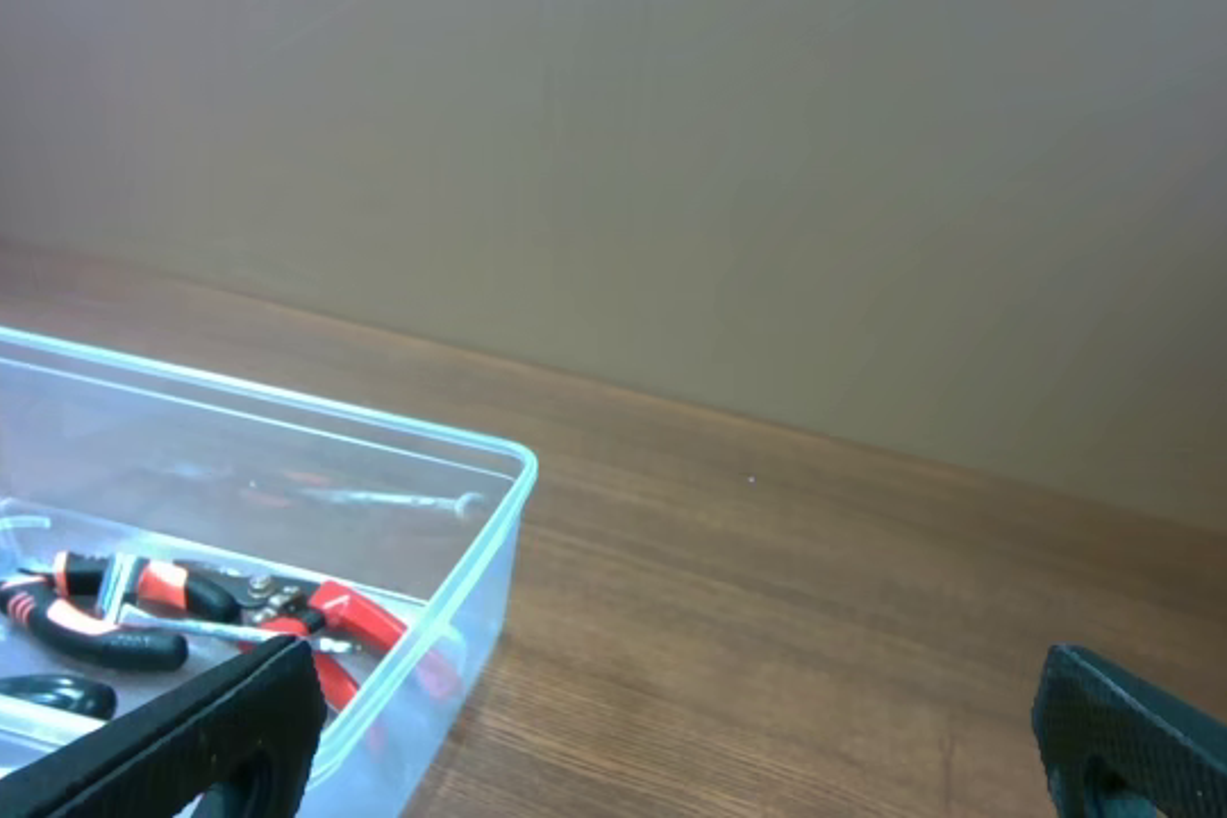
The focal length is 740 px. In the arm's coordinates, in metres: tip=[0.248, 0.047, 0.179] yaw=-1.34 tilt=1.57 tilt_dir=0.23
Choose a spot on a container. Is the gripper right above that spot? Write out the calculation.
Container: at (130, 455)
Spot straight below the gripper: below the image
Error right in the image: about -0.263 m
Error up in the image: about 0.259 m
Image right, in the arm's axes = (cos(yaw), sin(yaw)) = (cos(-1.34), sin(-1.34)) = (0.229, -0.973)
Image up, in the arm's axes = (-sin(yaw), cos(yaw)) = (0.973, 0.229)
Move = error right * image right + error up * image up = -0.263 * (0.229, -0.973) + 0.259 * (0.973, 0.229) = (0.192, 0.315) m
New position = tip + move = (0.248, 0.047) + (0.192, 0.315) = (0.440, 0.362) m
Length of the move = sqrt(0.192^2 + 0.315^2) = 0.369 m
Lined up (within 0.02 m)? 0.369 >= 0.02, so no
